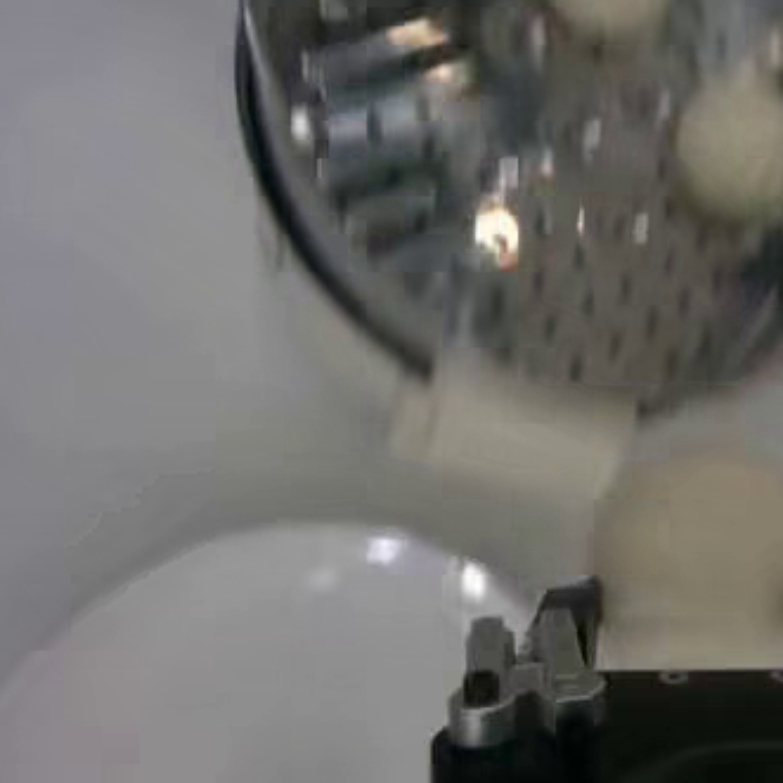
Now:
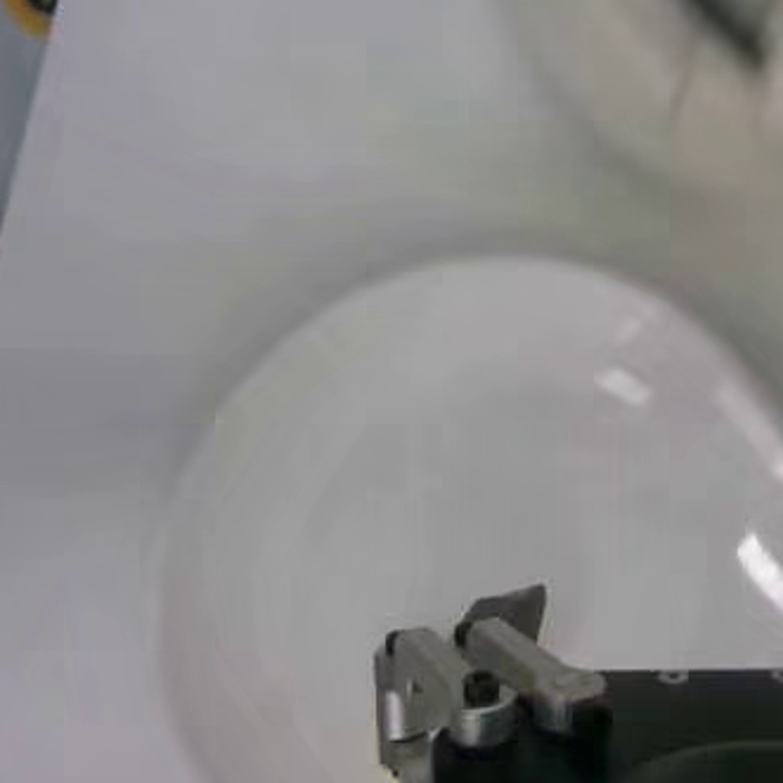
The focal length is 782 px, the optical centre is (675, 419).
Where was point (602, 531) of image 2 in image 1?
[389, 751]
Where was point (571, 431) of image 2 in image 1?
[355, 663]
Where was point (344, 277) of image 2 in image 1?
[130, 551]
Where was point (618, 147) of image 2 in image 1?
[394, 404]
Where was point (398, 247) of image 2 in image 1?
[184, 517]
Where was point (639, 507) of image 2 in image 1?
[425, 724]
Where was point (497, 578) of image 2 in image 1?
out of view
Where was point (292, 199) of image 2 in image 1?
[79, 488]
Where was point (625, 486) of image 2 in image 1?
[410, 706]
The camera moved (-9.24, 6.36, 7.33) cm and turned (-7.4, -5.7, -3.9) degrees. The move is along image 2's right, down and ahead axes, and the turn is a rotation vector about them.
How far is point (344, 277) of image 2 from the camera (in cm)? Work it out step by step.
In image 1: (130, 551)
Lens distortion: small
Without the rotation = (130, 551) rotated by (7.4, 5.7, 3.9) degrees = (239, 412)
Disparity in y = 412 - 277 = 135 px
Pixels from centre = 412 - 419 = -7 px
Depth = (focal length · move down - pixels from centre · move ahead) / disparity = (782 · 6.36 - (-7) · 7.33) / 135 = (4973.52 - (-51.31)) / 135 = 5024.83 / 135 = 37.2 cm
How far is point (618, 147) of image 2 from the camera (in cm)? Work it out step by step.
In image 1: (394, 404)
Lens distortion: small
Without the rotation = (394, 404) rotated by (7.4, 5.7, 3.9) degrees = (481, 288)
Disparity in y = 288 - 147 = 141 px
Pixels from centre = 288 - 419 = -131 px
Depth = (focal length · move down - pixels from centre · move ahead) / disparity = (782 · 6.36 - (-131) · 7.33) / 141 = (4973.52 - (-960.23)) / 141 = 5933.75 / 141 = 42.1 cm
